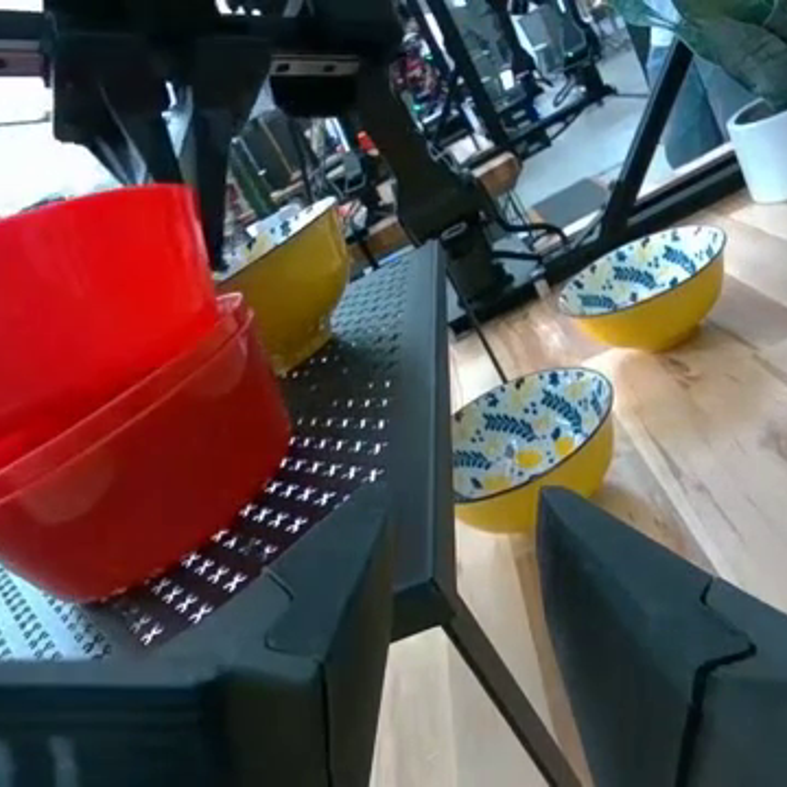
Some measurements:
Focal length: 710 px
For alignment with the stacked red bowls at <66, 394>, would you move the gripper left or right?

left

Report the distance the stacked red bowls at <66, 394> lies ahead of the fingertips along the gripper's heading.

0.076 metres

